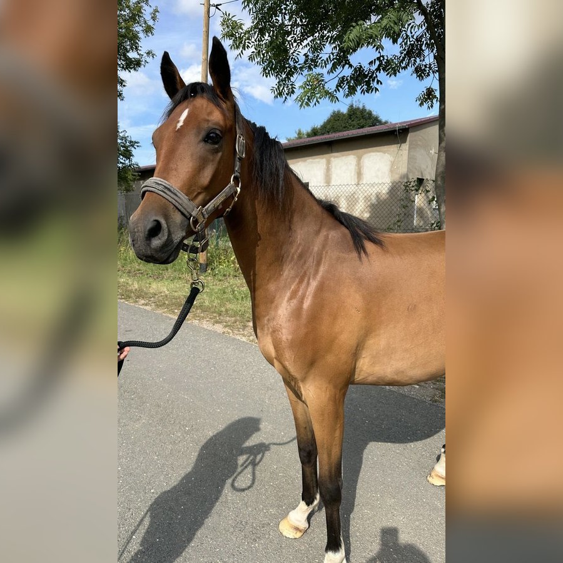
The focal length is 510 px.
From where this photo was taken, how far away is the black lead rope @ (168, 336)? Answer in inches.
98.3 in
